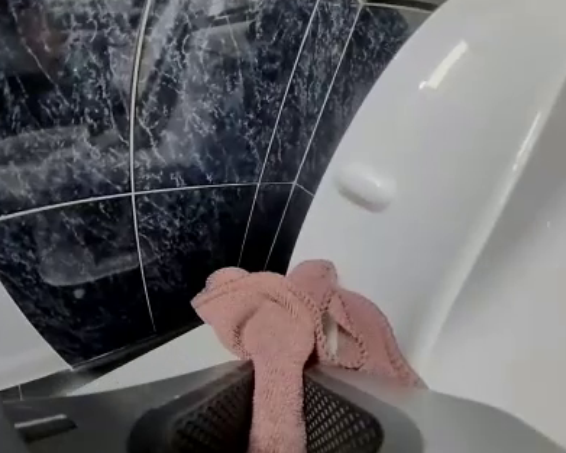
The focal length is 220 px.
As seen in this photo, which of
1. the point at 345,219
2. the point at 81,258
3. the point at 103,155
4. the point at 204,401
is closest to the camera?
the point at 204,401

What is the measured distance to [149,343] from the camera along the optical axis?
1.518 ft

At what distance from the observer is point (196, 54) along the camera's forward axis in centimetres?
22.8

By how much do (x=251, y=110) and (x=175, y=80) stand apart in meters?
0.126

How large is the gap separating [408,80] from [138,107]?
27.9cm

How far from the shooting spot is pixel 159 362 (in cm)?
15.0

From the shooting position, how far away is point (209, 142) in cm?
31.6

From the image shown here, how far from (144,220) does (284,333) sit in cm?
31.6

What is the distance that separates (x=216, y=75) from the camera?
0.262m

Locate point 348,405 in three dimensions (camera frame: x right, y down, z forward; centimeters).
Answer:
(2.3, 6.1, 5.9)

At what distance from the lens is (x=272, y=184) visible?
0.469 metres

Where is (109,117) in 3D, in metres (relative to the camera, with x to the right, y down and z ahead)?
(-0.201, -0.131, 0.206)

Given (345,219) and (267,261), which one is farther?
(267,261)

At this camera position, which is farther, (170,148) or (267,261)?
(267,261)

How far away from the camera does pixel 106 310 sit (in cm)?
34.0

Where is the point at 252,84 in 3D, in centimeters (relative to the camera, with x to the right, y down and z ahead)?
(-4.5, -21.4, 30.2)

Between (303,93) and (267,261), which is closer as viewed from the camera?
(303,93)

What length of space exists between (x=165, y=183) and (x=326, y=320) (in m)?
0.307

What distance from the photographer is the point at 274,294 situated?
104 millimetres

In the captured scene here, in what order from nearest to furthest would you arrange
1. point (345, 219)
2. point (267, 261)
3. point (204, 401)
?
1. point (204, 401)
2. point (345, 219)
3. point (267, 261)

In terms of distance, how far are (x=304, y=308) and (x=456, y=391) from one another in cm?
10.7

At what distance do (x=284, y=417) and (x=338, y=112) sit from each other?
459mm

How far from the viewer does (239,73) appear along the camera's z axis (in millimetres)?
279
